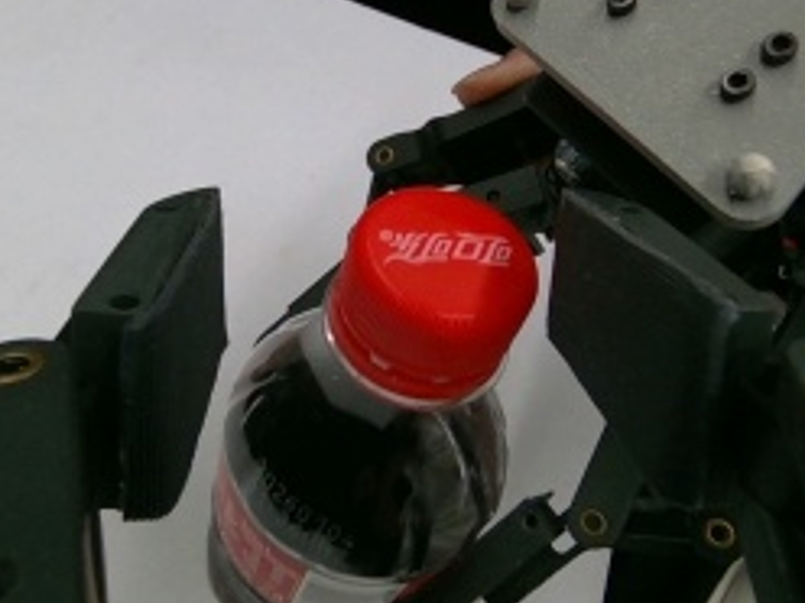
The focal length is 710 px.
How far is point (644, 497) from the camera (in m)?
0.148
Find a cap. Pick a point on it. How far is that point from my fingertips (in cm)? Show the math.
Where the fingertips would meet: at (407, 249), depth ≈ 11.2 cm
Cap: at (433, 290), depth ≈ 11.1 cm
Ahead = object depth − fingertip depth = 11.1 − 11.2 = -0.1 cm
Right of the fingertips ≈ 0.4 cm
Down from the fingertips ≈ 0.6 cm
Total distance = √(ahead² + right² + down²) = √((-0.1)² + 0.4² + 0.6²) = 0.7 cm
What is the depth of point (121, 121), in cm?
39.8
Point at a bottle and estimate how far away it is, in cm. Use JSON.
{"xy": [355, 494], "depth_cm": 13.1}
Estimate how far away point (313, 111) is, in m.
0.435
